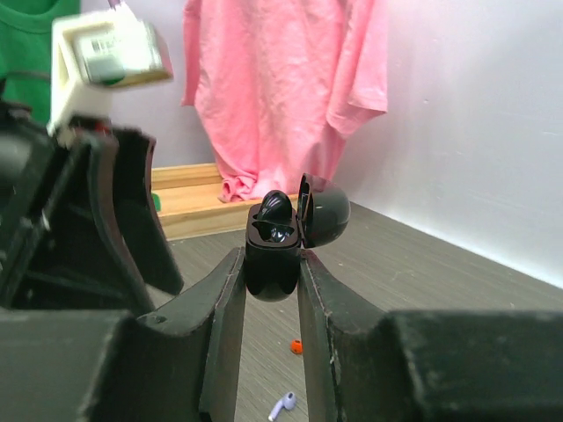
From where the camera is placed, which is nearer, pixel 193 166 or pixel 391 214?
pixel 391 214

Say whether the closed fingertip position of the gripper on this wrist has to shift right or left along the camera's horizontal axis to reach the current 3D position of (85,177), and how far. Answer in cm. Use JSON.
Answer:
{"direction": "left", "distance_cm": 8.9}

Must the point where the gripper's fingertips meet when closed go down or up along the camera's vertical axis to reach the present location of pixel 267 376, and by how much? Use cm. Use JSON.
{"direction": "down", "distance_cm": 15.4}

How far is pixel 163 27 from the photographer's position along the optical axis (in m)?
0.741

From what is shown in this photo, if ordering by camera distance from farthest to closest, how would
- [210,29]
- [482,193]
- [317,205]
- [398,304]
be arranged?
[210,29]
[482,193]
[398,304]
[317,205]

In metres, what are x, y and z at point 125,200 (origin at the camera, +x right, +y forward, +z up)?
(-0.107, 0.243, 0.011)

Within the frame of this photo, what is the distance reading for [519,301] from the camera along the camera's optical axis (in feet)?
1.610

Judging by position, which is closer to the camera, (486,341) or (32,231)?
(486,341)

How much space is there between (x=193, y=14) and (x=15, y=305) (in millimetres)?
669

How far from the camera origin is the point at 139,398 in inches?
1.71

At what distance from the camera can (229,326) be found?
0.304 ft

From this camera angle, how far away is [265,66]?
25.35 inches

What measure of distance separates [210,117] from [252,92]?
0.101 meters

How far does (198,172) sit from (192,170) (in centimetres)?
1.5

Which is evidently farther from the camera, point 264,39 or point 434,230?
point 434,230

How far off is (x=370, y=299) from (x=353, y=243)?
5.86 inches

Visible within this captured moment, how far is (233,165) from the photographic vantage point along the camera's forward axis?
784mm

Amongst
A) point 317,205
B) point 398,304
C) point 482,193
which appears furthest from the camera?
point 482,193

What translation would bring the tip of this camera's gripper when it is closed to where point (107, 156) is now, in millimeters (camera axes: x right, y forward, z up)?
(-80, 18, 46)

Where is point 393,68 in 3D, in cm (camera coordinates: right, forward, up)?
(22.1, 64.9, 27.8)

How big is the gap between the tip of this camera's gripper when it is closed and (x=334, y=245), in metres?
0.472

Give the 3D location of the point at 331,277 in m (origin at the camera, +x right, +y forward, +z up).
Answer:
(0.017, 0.108, -0.019)

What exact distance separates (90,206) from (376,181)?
657 mm

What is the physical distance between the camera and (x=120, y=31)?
162 mm

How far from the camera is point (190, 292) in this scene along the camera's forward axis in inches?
3.74

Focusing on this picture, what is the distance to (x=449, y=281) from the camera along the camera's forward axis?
1.727 ft

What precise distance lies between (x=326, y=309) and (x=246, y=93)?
701 mm
